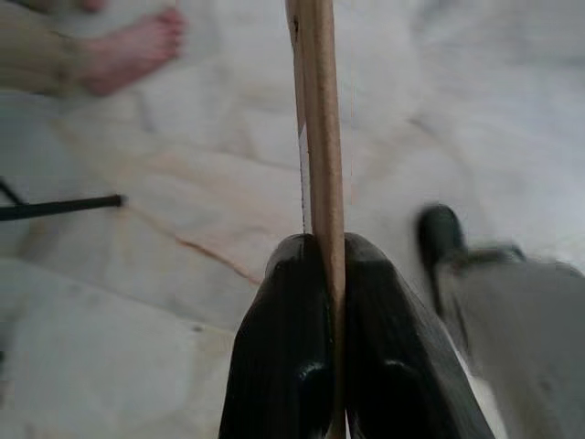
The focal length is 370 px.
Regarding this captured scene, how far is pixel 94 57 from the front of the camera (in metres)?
0.721

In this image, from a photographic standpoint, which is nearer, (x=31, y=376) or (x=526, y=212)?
(x=526, y=212)

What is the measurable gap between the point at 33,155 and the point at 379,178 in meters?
0.780

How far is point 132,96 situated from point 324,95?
84.8cm

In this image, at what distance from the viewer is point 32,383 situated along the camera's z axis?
82.3 centimetres

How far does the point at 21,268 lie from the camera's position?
84.2 centimetres

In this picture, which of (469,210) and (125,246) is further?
(125,246)

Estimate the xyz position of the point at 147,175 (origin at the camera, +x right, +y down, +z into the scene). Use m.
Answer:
(-0.311, -0.093, 0.780)

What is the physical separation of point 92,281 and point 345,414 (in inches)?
34.06

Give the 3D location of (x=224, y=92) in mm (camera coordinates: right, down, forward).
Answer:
(-141, -253, 739)

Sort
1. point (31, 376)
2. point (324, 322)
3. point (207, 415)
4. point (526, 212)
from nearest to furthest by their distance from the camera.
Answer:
point (324, 322), point (526, 212), point (207, 415), point (31, 376)

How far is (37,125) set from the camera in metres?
0.847

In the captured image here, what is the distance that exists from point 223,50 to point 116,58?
0.721 feet

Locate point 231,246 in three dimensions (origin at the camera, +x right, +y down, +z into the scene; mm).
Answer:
(-119, 51, 697)

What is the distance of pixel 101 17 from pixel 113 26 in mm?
38

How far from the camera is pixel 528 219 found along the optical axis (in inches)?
22.60

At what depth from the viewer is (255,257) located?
67.8cm

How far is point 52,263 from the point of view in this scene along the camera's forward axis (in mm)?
826

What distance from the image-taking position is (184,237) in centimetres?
73.8

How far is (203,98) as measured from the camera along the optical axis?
0.753 meters

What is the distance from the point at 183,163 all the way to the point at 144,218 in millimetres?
142

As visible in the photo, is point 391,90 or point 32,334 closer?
point 391,90

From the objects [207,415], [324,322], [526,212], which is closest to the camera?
[324,322]
